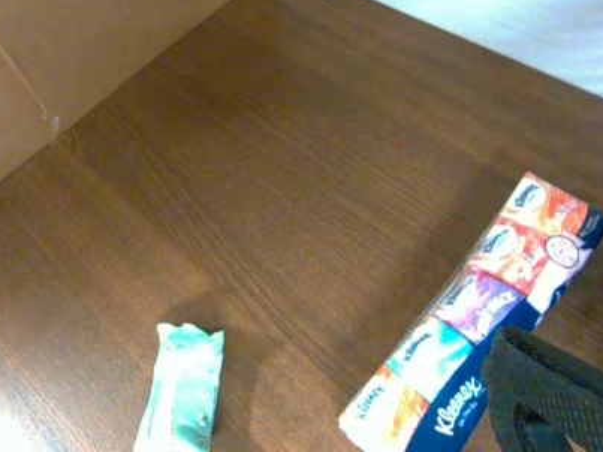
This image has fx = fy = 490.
To line the gripper up with the pale green packet, it needs to move 2.1 inches to the left.
The forward distance from the fingertips along the tool axis to the pale green packet is 7.6 inches.
